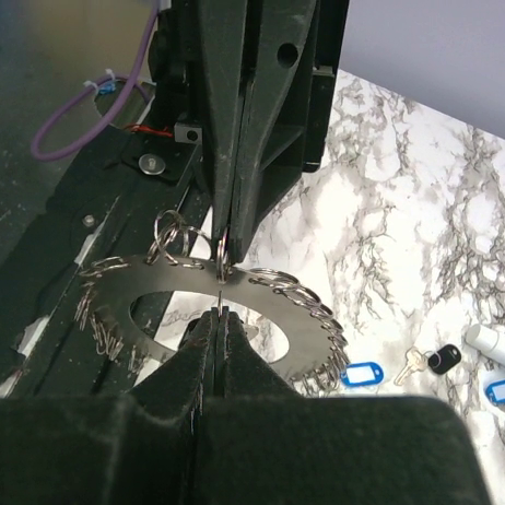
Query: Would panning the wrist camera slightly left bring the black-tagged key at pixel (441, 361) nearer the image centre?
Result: no
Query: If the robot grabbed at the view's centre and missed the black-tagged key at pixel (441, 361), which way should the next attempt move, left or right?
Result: right
